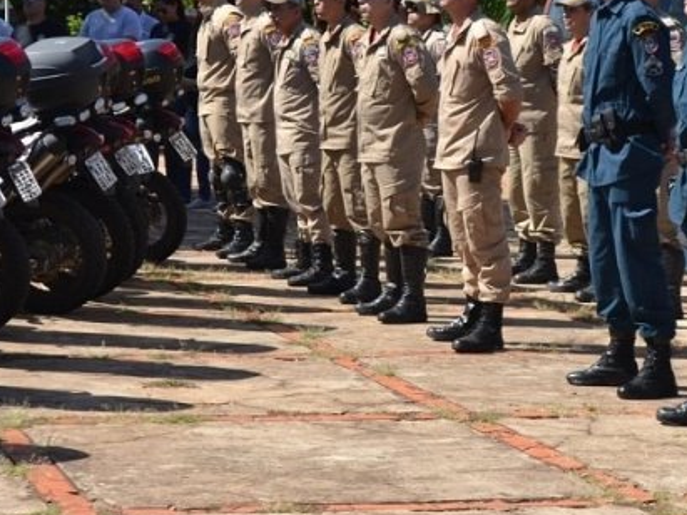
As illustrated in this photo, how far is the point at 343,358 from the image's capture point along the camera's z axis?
10515 millimetres

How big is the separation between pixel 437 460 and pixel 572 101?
548 cm

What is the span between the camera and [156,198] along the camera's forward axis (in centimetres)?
1406

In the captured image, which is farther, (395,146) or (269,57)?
(269,57)

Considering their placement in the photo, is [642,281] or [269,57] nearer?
[642,281]

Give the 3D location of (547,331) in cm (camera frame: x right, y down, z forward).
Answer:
(103, 37, 1159)

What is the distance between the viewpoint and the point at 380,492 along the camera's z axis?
745 centimetres

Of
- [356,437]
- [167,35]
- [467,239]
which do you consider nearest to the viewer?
[356,437]

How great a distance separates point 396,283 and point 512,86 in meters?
1.71

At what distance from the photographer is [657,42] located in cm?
918

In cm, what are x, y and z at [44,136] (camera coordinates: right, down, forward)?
(-149, -60, 1148)

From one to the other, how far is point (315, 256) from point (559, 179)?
162cm

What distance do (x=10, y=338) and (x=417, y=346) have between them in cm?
194

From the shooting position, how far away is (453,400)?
9317mm

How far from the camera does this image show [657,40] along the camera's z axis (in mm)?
9180

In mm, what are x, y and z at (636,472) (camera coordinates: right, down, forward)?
(1000, 734, 7872)

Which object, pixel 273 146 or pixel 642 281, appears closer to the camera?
pixel 642 281

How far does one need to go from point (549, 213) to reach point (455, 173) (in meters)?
3.16

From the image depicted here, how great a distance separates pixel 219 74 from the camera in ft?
47.6

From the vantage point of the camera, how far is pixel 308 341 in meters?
11.1

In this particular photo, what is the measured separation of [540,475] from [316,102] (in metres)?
5.68

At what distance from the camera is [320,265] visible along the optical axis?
517 inches

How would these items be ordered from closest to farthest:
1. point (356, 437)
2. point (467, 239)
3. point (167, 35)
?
point (356, 437) < point (467, 239) < point (167, 35)
